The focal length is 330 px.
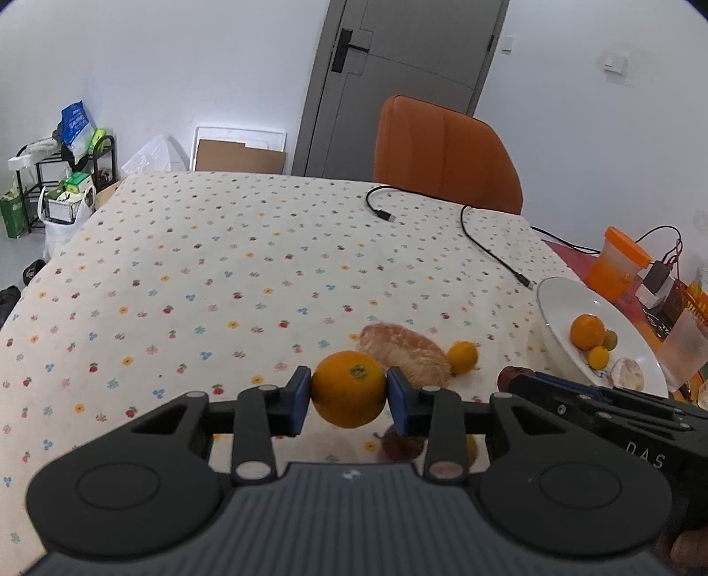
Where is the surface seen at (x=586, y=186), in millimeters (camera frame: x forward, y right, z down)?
(895, 829, -385)

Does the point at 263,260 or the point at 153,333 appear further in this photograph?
the point at 263,260

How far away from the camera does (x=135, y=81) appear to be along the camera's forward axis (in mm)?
1096

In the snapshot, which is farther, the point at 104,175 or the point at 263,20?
the point at 104,175

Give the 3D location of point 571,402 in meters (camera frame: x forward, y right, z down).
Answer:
(0.131, 0.109, 0.053)

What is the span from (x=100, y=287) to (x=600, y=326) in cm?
48.1

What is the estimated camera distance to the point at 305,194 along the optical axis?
42.1 centimetres

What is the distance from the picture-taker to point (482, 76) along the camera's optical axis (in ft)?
4.54

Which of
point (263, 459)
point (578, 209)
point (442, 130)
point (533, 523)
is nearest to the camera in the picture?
point (533, 523)

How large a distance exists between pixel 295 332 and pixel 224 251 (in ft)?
0.38

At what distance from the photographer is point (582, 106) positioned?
84.4cm

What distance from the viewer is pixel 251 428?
7.6 centimetres

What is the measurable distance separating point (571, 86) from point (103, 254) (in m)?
1.48

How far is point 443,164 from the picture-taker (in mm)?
683

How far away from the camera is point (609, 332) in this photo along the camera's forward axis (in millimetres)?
298

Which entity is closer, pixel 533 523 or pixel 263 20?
pixel 533 523

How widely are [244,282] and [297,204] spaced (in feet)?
0.55

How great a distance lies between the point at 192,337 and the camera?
0.21 metres

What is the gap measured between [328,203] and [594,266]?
1.536ft

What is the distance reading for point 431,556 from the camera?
0.04m

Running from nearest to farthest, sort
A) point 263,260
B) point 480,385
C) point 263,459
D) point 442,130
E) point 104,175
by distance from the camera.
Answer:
1. point 263,459
2. point 480,385
3. point 263,260
4. point 442,130
5. point 104,175

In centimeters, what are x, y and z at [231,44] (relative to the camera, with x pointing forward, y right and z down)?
(112.4, -55.6, -116.6)

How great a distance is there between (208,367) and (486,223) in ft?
1.56
